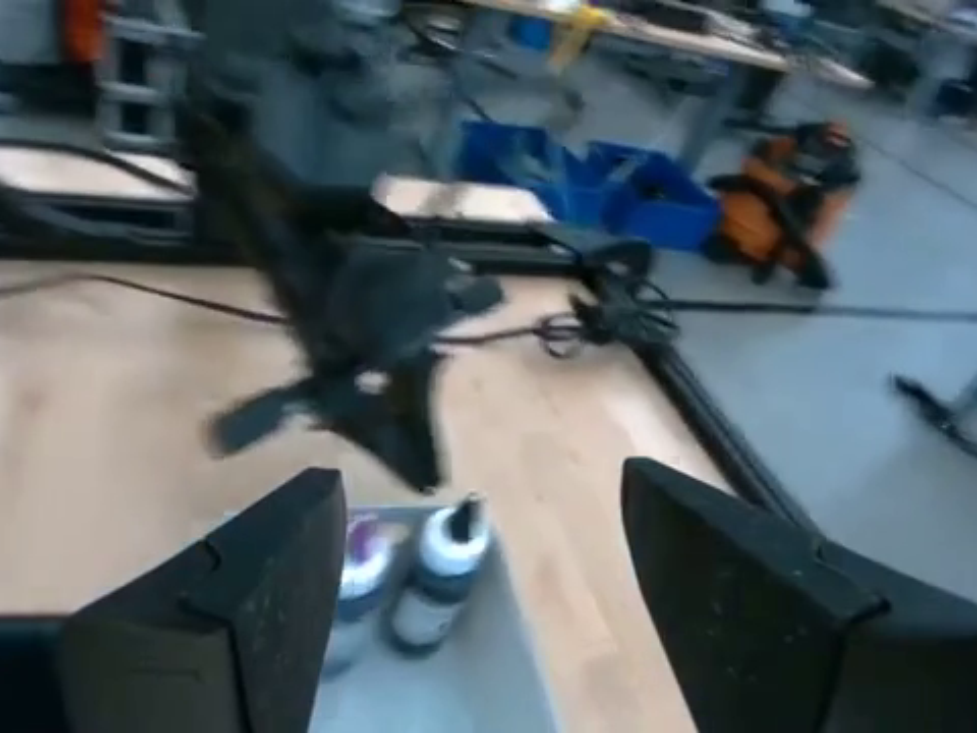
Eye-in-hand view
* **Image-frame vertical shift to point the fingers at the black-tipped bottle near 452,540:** Down.
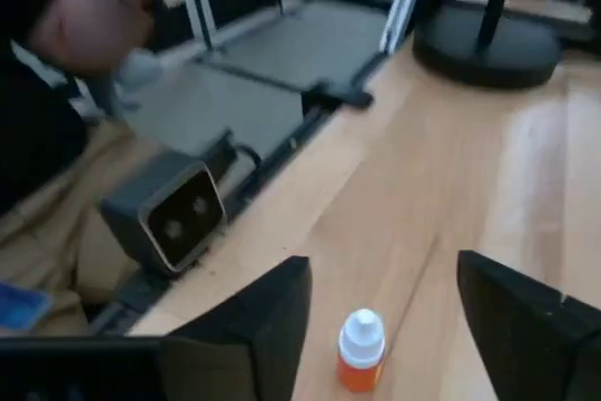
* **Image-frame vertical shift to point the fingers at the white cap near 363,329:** Down.
